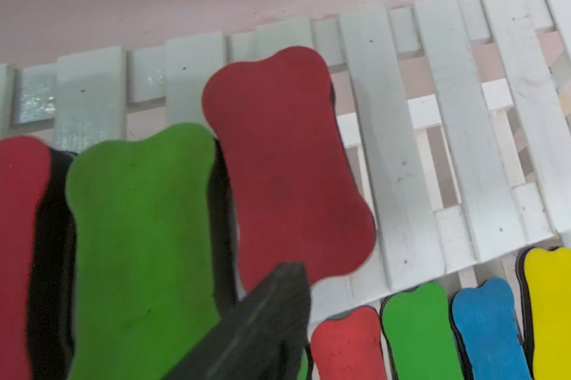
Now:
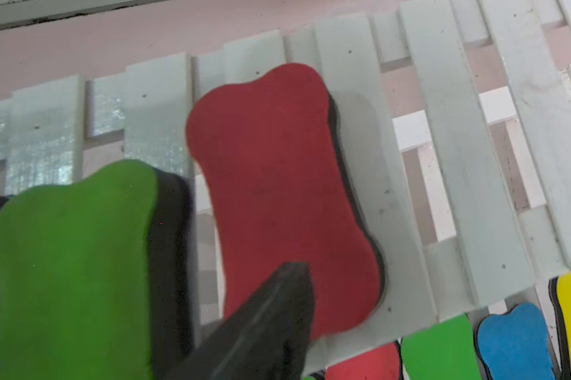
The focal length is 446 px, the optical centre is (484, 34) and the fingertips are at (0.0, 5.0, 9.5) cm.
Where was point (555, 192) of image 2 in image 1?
[544, 170]
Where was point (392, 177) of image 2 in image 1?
[407, 151]
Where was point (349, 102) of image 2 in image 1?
[372, 85]
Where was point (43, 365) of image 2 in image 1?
[123, 292]
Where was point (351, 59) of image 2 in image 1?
[373, 48]
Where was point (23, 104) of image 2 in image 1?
[68, 69]
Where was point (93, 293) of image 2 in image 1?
[162, 233]
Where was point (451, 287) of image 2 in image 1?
[455, 245]
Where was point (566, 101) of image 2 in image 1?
[554, 95]
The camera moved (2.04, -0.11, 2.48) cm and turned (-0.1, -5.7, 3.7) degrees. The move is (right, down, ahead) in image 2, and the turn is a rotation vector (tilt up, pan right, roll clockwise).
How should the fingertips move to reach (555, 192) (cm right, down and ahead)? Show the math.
Same point in image 1: (544, 170)
Lens distortion: small
With the camera's turn undone = (544, 170) rotated by (0.1, 5.7, -3.7) degrees = (599, 166)
Parallax in x = 599 - 555 = 44 px
Pixels from centre = 599 - 484 = 115 px
Depth = (focal length * move right - pixels from centre * move ahead) / parallax = (446 * 2.04 - 115 * 2.48) / 44 = (909.84 - 285.2) / 44 = 624.64 / 44 = 14.2 cm
Right of the camera ~ 2.3 cm
Down from the camera ~ 4.7 cm
From the fingertips = (right, down, depth) - fingertips = (2.3, 4.7, 14.2) - (0.0, 5.0, 9.5) = (2.3, -0.3, 4.7) cm
Is that point where the fingertips would close? no
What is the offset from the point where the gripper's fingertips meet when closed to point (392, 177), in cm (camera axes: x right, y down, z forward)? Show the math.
Same point in image 1: (407, 151)
Lens distortion: small
With the camera's turn undone = (407, 151) rotated by (0.1, 5.7, -3.7) degrees = (460, 152)
Parallax in x = 460 - 392 = 68 px
Pixels from centre = 460 - 484 = -24 px
Depth = (focal length * move right - pixels from centre * move ahead) / parallax = (446 * 2.04 - (-24) * 2.48) / 68 = (909.84 - (-59.52)) / 68 = 969.36 / 68 = 14.3 cm
Right of the camera ~ -2.9 cm
Down from the camera ~ 4.3 cm
From the fingertips = (right, down, depth) - fingertips = (-2.9, 4.3, 14.3) - (0.0, 5.0, 9.5) = (-2.9, -0.7, 4.8) cm
Is that point where the fingertips would close? no
